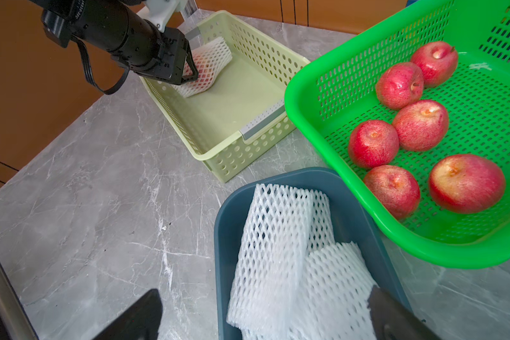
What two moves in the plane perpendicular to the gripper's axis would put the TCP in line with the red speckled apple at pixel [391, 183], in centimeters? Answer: 13.7 cm to the right / 2.4 cm down
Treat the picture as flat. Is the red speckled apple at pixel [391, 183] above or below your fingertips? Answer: above
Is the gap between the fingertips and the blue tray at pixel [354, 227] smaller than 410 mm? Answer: yes
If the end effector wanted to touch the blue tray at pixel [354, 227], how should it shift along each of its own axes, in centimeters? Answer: 9.9 cm to the right / 6.7 cm down / 13.3 cm forward
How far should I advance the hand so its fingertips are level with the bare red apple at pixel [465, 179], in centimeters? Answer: 13.5 cm
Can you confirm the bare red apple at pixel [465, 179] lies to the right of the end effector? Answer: yes
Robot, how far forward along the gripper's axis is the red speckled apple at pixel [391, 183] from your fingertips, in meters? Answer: 0.150 m
